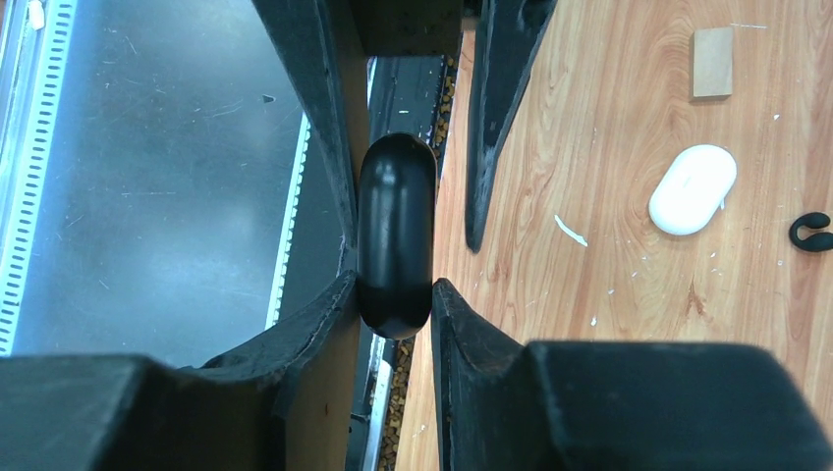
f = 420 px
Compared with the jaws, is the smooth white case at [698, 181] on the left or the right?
Right, no doubt.
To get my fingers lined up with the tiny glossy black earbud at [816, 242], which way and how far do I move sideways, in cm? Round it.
27 cm to the right.
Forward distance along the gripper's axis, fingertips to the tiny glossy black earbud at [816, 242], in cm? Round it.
9 cm.
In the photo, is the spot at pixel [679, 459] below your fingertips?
Yes.
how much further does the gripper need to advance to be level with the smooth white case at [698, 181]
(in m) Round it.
It's 0.13 m.
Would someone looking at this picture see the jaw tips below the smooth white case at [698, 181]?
Yes.
